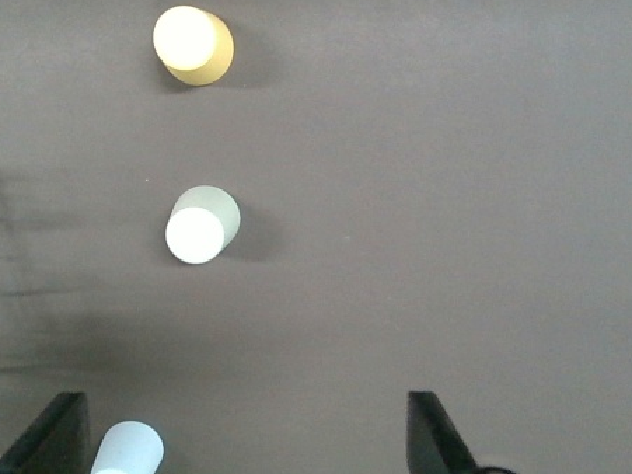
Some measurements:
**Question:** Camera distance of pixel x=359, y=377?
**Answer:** ~25.7in.

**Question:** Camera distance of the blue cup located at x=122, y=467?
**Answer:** ~22.7in.

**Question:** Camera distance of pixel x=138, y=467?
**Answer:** ~23.3in.

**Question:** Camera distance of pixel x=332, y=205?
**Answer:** ~23.7in.

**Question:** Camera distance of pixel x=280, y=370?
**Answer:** ~25.3in.

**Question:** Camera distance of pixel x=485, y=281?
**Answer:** ~24.9in.

